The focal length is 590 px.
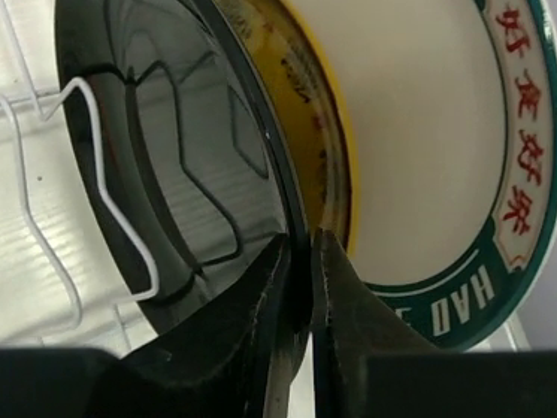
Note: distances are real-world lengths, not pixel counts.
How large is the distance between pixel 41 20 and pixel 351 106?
0.17 m

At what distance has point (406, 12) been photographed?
19.2 cm

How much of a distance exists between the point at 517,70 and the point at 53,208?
0.714 feet

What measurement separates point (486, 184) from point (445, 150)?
0.061 feet

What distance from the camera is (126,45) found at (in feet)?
0.66

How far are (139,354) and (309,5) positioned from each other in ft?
0.58

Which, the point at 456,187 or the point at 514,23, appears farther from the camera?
the point at 456,187

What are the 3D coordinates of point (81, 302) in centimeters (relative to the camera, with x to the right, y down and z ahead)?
(-9.1, 4.3, 28.6)

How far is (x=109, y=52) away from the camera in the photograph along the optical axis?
20.9 centimetres

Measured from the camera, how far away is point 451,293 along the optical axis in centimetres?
20.5

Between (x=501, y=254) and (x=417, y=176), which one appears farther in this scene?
(x=417, y=176)

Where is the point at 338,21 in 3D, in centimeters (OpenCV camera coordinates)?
(2.2, -7.0, 21.6)

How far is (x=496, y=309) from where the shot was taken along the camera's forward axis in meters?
0.18

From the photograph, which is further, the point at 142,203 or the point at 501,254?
the point at 142,203

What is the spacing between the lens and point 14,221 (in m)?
0.28

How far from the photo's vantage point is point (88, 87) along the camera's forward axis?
0.740 feet

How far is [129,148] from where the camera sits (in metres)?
0.23

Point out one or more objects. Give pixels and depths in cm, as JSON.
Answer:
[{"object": "teal-rimmed white plate", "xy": [412, 75], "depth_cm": 19.8}, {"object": "amber-yellow plate", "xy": [320, 127], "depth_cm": 20.2}, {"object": "black plate", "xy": [166, 164], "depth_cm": 21.3}]
